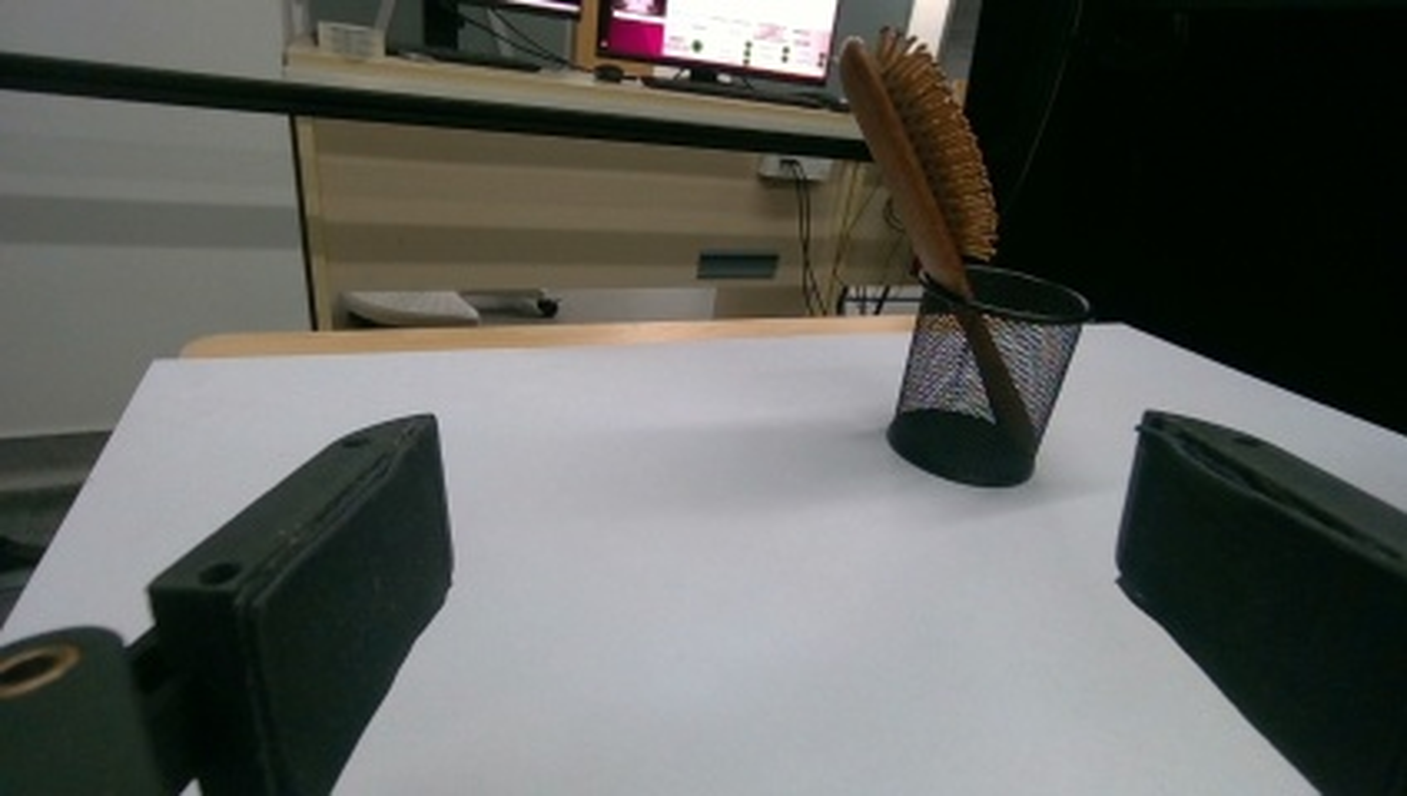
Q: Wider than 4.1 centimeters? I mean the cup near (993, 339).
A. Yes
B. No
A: A. Yes
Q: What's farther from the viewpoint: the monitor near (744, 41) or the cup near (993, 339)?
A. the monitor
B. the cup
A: A. the monitor
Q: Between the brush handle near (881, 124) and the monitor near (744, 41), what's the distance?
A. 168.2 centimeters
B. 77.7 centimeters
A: A. 168.2 centimeters
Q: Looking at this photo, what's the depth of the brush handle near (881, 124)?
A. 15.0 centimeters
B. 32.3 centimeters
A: B. 32.3 centimeters
